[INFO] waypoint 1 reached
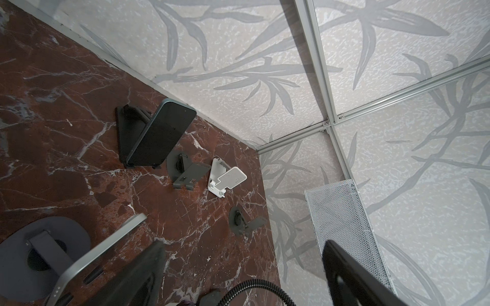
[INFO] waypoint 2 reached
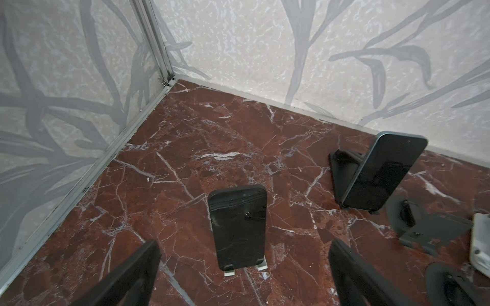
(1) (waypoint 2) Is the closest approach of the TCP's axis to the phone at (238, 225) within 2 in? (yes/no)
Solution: No
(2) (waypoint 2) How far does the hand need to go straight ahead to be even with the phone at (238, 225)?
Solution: I'd say 4.0 in.
